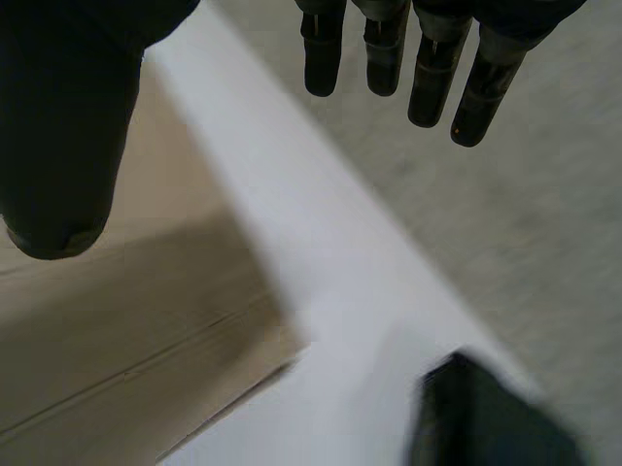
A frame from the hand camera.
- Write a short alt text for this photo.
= Cardboard on a white surface, seen past black robot fingers
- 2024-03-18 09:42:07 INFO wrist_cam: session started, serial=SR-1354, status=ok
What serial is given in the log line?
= SR-1354
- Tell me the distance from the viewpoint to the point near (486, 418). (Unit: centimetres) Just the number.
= 30.9
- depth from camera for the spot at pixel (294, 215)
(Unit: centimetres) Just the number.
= 42.6
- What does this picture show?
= It shows a blurry close view of a brown cardboard item on a white surface, with black robot fingers at the top, a grey floor beyond and a dark blurred shape at the bottom.
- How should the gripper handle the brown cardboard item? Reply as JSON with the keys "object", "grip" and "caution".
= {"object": "brown cardboard item", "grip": "hold it gently by an edge or corner", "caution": "avoid squeezing hard, as cardboard can crease or crush"}
